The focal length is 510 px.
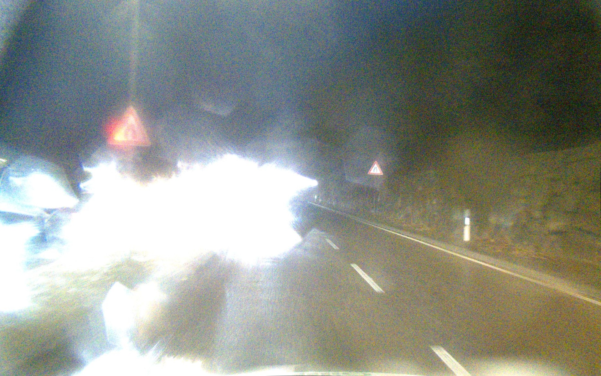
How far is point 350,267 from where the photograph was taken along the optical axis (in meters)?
10.4

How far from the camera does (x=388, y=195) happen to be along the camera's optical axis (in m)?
28.3

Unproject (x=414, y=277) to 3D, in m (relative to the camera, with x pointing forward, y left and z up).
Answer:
(9.35, -2.02, -1.62)

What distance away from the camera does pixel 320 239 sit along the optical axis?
1614cm

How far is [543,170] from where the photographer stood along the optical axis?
11905mm

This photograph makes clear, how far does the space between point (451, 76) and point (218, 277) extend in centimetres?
1991

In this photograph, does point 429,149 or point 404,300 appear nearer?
point 404,300

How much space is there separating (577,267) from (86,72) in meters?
9.94

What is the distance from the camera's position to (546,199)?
11472 mm

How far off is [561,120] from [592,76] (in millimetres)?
5627

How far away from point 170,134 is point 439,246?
27.5 feet

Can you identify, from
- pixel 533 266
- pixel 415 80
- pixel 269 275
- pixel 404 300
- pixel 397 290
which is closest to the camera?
pixel 404 300

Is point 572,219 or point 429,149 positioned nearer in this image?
point 572,219

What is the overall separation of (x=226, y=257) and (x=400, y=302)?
5.42 metres

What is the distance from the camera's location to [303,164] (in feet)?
221

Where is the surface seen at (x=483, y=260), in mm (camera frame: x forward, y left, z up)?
(11707, -4123, -1674)

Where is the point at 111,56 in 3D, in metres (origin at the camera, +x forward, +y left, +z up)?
(9.86, 3.78, 2.38)

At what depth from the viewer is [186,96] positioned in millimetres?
10267

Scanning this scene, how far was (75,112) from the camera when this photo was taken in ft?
31.8

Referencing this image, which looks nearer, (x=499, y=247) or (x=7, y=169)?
(x=499, y=247)

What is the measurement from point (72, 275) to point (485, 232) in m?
10.8

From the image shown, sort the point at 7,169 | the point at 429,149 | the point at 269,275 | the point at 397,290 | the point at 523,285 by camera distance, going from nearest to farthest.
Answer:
the point at 397,290
the point at 523,285
the point at 269,275
the point at 429,149
the point at 7,169

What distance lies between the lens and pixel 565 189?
1089 centimetres
